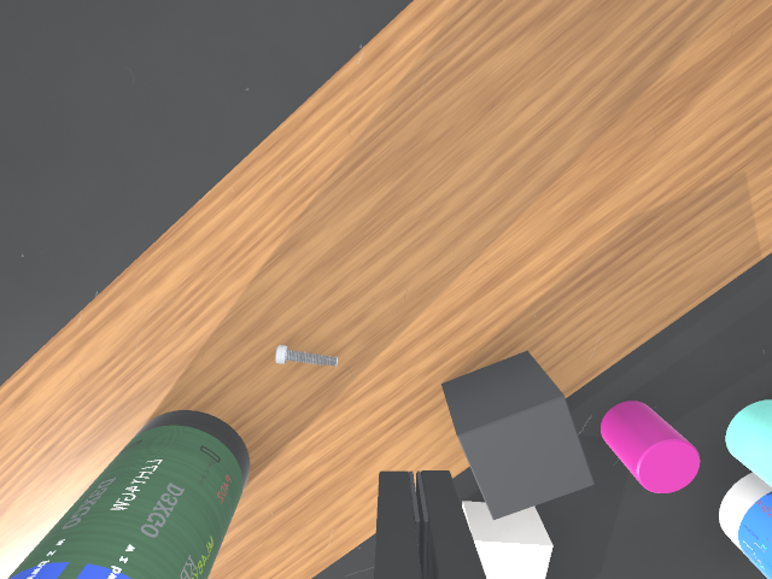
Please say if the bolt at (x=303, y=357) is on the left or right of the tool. To line up with the bolt at (x=303, y=357), the gripper must shift left.
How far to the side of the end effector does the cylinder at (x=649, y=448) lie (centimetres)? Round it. The horizontal offset in the image from the tool tip to the cylinder at (x=649, y=448) is 12 centimetres right.
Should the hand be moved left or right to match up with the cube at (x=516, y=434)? To center on the cube at (x=516, y=434), the arm must translate right.
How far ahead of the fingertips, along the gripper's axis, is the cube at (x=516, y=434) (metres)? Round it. In the gripper's forward direction, the gap from the tips to the cube at (x=516, y=434) measures 0.07 metres.
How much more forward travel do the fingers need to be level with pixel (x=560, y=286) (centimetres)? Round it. Looking down the gripper's axis, the fingertips are behind pixel (x=560, y=286) by 12 centimetres.
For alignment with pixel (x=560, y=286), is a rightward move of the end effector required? yep
